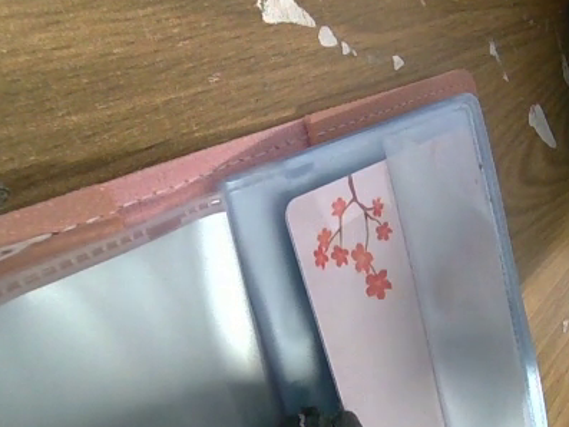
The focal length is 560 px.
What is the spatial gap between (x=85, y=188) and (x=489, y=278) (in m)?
0.09

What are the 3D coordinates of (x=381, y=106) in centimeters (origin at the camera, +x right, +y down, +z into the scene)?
(2.0, -2.2, 11.7)

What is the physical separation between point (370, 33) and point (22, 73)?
0.07 meters

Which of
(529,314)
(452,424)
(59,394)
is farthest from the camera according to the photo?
(529,314)

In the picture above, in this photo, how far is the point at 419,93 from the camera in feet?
0.42

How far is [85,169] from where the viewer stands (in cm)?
7.6

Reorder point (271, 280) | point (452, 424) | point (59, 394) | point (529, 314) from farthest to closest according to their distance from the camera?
point (529, 314)
point (452, 424)
point (271, 280)
point (59, 394)

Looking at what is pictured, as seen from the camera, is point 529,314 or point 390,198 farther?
point 529,314

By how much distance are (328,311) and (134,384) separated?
3.2 cm

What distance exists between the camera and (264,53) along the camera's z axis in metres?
0.10

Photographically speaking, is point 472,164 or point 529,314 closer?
point 472,164

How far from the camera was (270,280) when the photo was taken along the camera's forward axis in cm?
8.7

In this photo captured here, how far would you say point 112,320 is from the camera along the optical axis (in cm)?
7.2

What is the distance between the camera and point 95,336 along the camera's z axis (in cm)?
7.0

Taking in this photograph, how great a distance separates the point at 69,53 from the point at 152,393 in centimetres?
4.6

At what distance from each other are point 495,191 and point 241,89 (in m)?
0.06

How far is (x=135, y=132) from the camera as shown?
8.2 cm

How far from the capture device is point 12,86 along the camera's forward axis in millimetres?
71

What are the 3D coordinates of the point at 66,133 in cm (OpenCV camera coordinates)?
(-2.8, -1.0, 7.5)

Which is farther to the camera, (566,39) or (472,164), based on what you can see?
(566,39)

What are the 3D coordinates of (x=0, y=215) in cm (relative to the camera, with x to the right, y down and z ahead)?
(-3.2, 0.0, 6.6)

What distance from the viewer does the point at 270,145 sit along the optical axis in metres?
0.10

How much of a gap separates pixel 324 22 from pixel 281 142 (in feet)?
0.10
